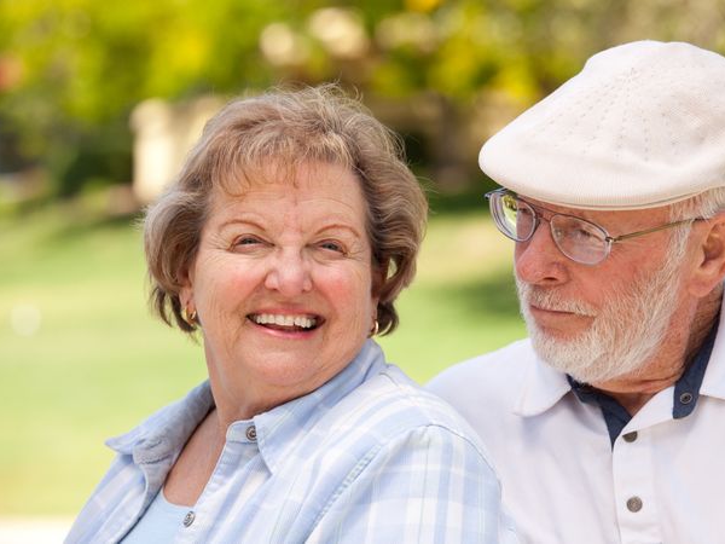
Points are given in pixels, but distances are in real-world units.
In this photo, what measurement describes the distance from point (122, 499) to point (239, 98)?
87 cm

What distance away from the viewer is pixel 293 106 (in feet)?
7.76

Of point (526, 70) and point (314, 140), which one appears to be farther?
point (526, 70)

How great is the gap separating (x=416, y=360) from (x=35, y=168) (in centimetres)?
2868

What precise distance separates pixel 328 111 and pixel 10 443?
7.94 metres

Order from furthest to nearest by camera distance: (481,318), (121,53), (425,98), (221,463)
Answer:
(425,98) > (121,53) > (481,318) > (221,463)

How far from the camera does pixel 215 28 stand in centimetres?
1666

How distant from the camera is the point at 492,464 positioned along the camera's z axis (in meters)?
2.15

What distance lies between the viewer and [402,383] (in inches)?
89.9

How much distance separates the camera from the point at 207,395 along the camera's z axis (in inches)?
105

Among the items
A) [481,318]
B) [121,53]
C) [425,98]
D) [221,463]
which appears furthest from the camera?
[425,98]

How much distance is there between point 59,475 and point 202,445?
6289 millimetres

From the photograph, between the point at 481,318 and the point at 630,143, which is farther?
the point at 481,318

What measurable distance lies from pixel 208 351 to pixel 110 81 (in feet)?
57.5

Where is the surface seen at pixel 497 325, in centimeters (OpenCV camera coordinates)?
(141, 56, 1275)

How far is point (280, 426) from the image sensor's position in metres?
2.25

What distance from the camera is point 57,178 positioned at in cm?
2708

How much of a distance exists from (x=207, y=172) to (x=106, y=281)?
1614 centimetres

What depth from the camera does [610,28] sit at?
1156 centimetres

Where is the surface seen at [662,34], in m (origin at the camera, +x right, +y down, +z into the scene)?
(2.76, -2.18, 11.14)

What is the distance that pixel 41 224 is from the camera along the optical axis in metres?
24.4

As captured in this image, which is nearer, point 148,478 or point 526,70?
point 148,478

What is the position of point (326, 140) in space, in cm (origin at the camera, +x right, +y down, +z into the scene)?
(-7, -25, 229)
